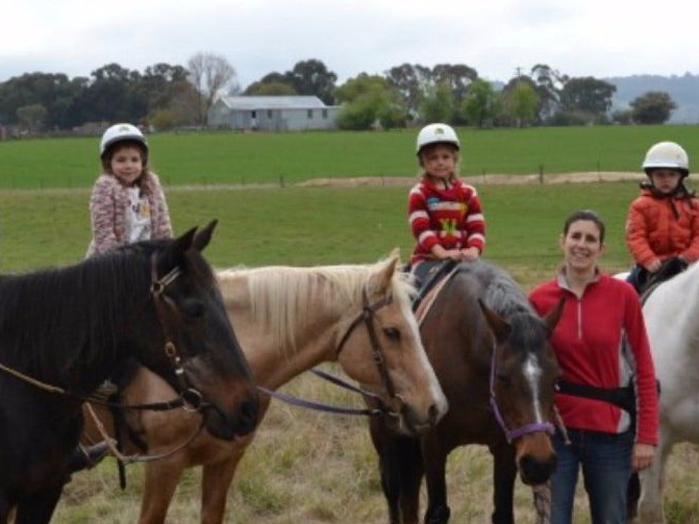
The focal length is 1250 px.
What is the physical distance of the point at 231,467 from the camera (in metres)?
7.05

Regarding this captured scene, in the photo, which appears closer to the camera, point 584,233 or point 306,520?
point 584,233

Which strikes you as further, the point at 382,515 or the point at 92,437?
the point at 382,515

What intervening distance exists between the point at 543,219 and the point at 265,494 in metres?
29.1

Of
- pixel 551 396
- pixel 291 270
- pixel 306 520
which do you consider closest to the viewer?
pixel 551 396

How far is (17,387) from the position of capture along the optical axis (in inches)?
220

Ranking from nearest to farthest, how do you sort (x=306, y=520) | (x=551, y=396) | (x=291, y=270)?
1. (x=551, y=396)
2. (x=291, y=270)
3. (x=306, y=520)

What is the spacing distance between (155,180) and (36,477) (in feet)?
8.27

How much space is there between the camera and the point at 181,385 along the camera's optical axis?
17.5ft

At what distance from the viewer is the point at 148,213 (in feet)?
24.7

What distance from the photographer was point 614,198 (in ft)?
135

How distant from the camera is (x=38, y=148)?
6939cm

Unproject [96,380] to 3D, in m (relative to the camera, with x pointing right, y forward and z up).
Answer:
(-1.10, 5.55, -0.52)

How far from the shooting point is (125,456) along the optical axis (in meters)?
6.26

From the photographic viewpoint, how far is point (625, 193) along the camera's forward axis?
4290 centimetres

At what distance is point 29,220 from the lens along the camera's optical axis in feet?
104

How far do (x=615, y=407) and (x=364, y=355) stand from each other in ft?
4.62

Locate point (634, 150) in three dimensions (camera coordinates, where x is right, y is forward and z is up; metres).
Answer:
(16.17, 70.28, 6.31)

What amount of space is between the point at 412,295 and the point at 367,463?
323cm

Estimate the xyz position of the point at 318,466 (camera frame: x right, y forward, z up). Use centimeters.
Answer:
(-25, 1014, -164)

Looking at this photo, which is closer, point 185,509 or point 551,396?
point 551,396

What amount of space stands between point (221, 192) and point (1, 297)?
39371 mm

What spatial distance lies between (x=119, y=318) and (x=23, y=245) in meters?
22.8
